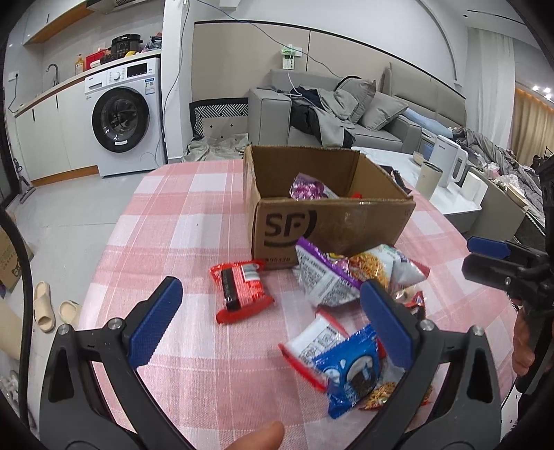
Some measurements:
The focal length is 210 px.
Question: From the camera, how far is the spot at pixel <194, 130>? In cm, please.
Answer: The spot at pixel <194, 130> sits about 178.1 cm away.

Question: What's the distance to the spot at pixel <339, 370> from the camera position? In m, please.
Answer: It's about 0.126 m away.

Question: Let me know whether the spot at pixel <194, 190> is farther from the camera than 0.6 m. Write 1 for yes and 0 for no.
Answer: 0

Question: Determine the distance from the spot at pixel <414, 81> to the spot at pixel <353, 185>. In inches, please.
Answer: Roughly 99.4 in in a straight line.

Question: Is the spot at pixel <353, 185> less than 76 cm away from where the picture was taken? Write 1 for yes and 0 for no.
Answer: 1

